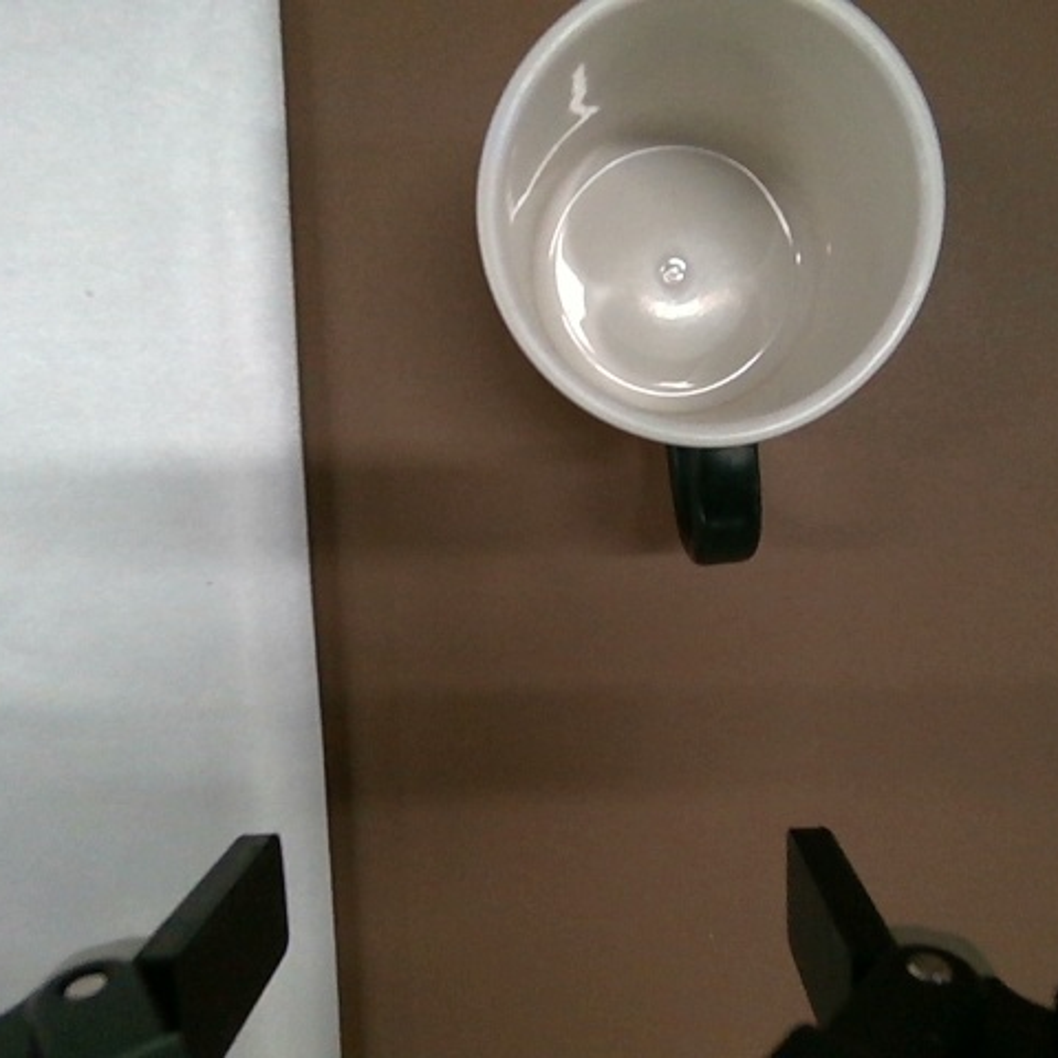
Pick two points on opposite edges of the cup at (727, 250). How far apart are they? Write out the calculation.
Physical size ≈ 10.0 cm
Edge pixels: (503, 97), (885, 359)
Apparent size = √((885 − 503)² + (359 − 97)²) = 463 px
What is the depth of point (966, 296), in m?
0.260
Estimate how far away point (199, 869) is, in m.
0.287
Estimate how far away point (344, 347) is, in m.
0.264
